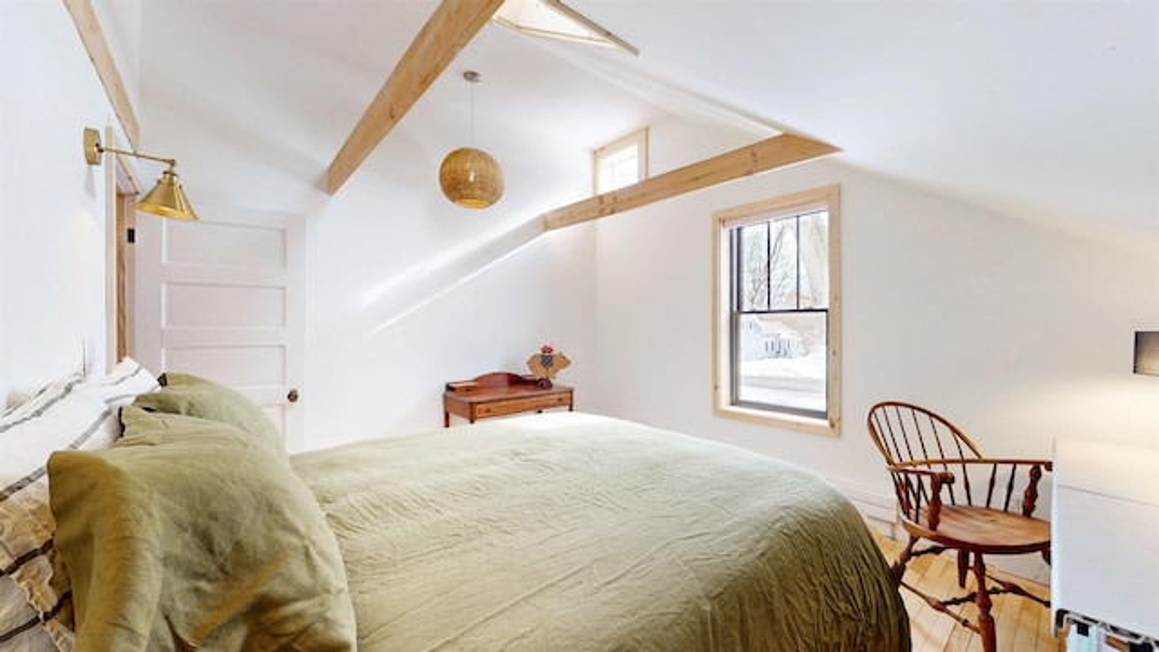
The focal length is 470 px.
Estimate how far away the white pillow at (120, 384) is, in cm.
136.7
